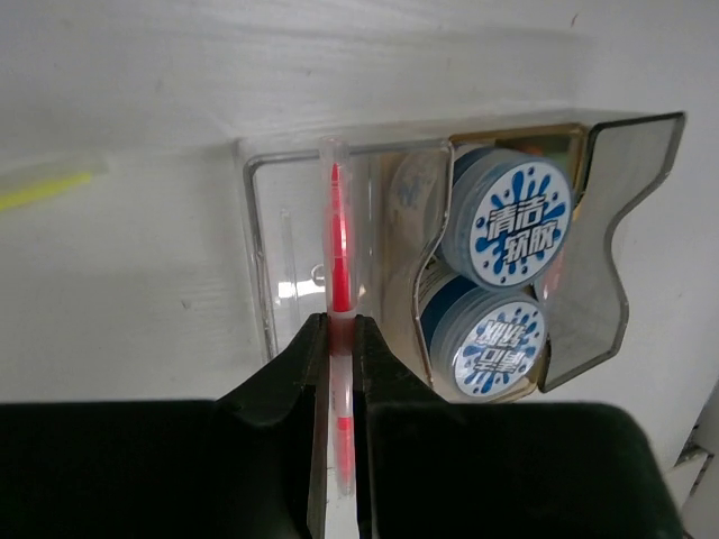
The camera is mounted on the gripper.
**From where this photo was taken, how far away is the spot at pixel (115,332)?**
It's roughly 0.21 metres from the lens.

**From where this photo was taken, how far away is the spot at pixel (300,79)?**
It's roughly 0.20 metres from the lens.

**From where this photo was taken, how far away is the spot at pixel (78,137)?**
It's roughly 0.17 metres from the lens.

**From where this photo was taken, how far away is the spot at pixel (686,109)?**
It's roughly 0.33 metres from the lens.

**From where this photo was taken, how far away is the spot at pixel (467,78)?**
It's roughly 0.24 metres from the lens.

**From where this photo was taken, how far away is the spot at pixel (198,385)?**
It's roughly 0.24 metres from the lens.

